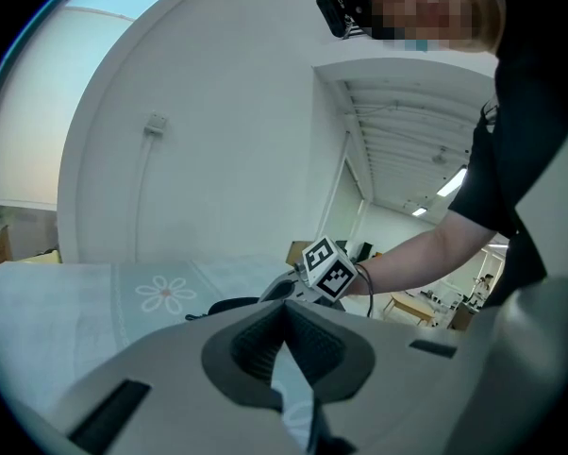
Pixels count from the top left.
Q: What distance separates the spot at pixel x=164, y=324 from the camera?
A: 20.6cm
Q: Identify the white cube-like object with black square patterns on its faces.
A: It is a cube of fiducial tracking markers.
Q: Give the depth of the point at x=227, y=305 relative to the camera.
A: 28.9cm
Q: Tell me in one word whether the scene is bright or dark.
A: Bright
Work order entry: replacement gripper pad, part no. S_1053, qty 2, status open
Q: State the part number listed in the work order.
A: S_1053
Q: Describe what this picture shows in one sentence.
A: A wide-angle view past a gripper's dark jaws shows a person in a black top reaching over a pale, flower-patterned cloth with a device carrying black-and-white markers, in a white-walled room.
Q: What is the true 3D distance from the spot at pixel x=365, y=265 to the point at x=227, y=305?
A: 30.7cm
